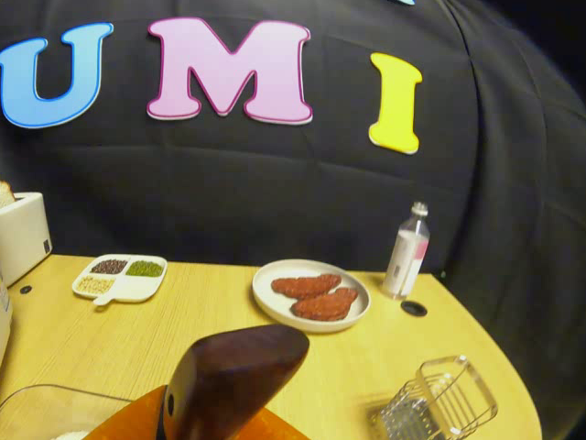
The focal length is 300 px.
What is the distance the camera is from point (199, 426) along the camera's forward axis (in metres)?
0.058

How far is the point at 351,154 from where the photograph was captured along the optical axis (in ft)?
2.317

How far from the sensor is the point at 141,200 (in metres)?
0.584

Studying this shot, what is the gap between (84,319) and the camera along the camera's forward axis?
327mm

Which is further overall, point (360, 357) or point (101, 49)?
point (101, 49)

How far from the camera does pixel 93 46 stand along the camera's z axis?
17.25 inches

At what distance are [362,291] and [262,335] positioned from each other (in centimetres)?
48.4

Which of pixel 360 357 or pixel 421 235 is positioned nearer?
pixel 360 357

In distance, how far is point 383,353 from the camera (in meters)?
0.382

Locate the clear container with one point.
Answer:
(16,436)

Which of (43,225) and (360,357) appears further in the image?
(43,225)

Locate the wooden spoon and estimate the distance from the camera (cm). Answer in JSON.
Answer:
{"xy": [232, 387], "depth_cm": 5.6}

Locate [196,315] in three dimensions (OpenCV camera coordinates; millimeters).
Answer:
(-142, 166, 405)

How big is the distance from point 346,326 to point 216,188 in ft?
1.377

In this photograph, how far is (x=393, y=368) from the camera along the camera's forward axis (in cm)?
34.9

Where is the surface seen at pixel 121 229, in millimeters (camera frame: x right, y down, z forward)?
(-389, 17, 587)

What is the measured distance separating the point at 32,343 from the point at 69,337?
5.8 centimetres

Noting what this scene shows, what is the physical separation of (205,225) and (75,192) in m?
0.321

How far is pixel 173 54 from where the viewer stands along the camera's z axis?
511mm
